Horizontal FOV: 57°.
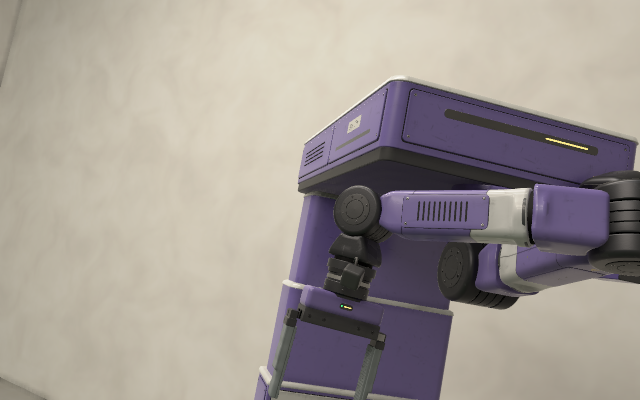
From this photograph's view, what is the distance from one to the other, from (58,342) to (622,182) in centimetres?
417.6

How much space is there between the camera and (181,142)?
3844 mm

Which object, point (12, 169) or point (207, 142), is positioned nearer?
point (207, 142)

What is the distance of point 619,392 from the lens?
2316 millimetres

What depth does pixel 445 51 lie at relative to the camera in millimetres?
2985

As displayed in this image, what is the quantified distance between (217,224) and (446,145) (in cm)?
270.8

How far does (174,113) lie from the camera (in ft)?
12.893

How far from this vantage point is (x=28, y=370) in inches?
165.81

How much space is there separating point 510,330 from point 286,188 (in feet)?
4.686

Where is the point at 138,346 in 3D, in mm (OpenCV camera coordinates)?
(-1143, 922, 3700)

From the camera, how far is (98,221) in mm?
4123

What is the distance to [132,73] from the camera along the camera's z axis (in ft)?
13.895

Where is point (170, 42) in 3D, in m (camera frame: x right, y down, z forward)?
(-1.039, -1.095, 4.085)

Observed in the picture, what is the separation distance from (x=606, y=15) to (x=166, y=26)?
2.835 m

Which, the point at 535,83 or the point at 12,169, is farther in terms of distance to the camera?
the point at 12,169

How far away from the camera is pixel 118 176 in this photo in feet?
13.461

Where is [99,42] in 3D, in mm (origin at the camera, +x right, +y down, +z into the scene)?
(-1692, -1208, 4510)

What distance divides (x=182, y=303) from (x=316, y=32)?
5.940 feet

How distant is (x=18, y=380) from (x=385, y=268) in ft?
12.243

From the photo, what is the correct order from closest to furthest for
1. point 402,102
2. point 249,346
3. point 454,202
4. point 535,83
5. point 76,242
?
1. point 454,202
2. point 402,102
3. point 535,83
4. point 249,346
5. point 76,242

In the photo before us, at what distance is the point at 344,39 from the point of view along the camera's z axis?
332.4 cm

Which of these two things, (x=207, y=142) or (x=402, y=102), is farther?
(x=207, y=142)

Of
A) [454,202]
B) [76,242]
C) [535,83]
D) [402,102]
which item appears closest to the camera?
[454,202]
